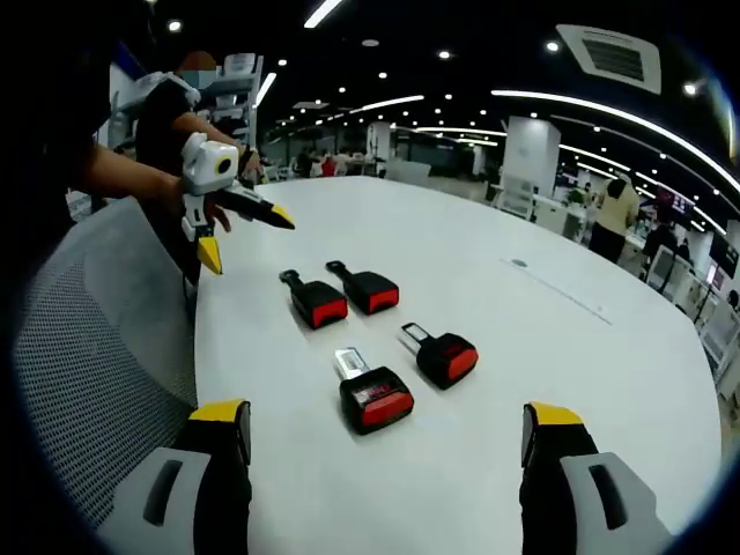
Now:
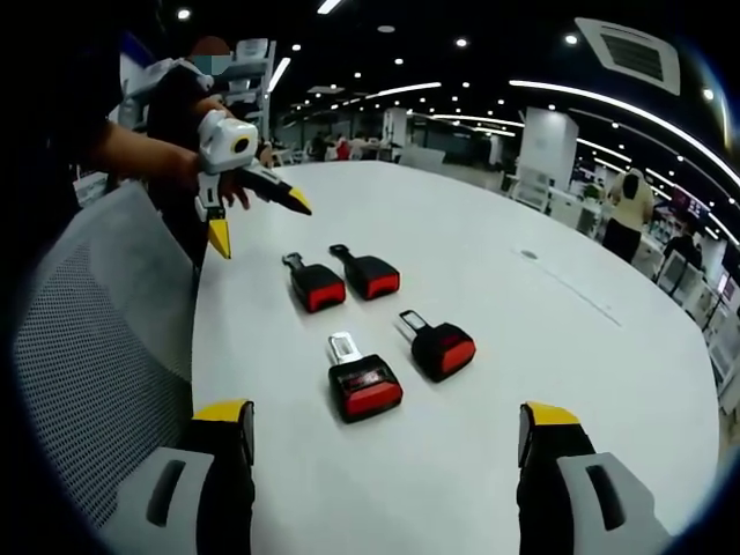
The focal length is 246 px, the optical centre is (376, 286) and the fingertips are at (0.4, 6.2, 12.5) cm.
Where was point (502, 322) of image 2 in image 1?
[499, 329]
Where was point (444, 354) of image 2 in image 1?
[449, 363]
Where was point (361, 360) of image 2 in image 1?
[371, 372]
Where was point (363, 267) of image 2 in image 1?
[362, 283]
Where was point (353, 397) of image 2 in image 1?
[367, 408]
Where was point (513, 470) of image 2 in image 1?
[516, 471]
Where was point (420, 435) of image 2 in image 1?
[432, 441]
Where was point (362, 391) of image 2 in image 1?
[376, 403]
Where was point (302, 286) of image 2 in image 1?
[304, 303]
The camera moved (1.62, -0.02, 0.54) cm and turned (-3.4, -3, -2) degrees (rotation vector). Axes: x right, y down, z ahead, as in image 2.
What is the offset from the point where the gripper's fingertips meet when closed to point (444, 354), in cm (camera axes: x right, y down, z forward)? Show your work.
Match in image 1: (449, 363)
Lens distortion: too large to triangulate
Estimated depth ≈ 20.2 cm
Right of the camera ≈ 5.9 cm
Down from the camera ≈ 5.9 cm
From the fingertips = (right, down, depth) - fingertips = (5.9, 5.9, 20.2) - (0.4, 6.2, 12.5) = (5.5, -0.3, 7.7) cm
Between the fingers? no
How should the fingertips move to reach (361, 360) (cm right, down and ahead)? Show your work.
Match in image 1: (371, 372)
Lens distortion: small
With the camera's turn undone = (371, 372) rotated by (3.4, 3, 2) degrees = (381, 356)
Parallax in x = 381 - 361 = 20 px
Pixels from centre = 381 - 376 = 5 px
Depth = (focal length * move right - pixels from centre * move ahead) / parallax = (246 * 1.62 - 5 * 0.54) / 20 = (398.52 - 2.7) / 20 = 395.82 / 20 = 19.8 cm
Right of the camera ≈ -1.3 cm
Down from the camera ≈ 6.1 cm
From the fingertips = (right, down, depth) - fingertips = (-1.3, 6.1, 19.8) - (0.4, 6.2, 12.5) = (-1.7, -0.1, 7.3) cm
Between the fingers? no
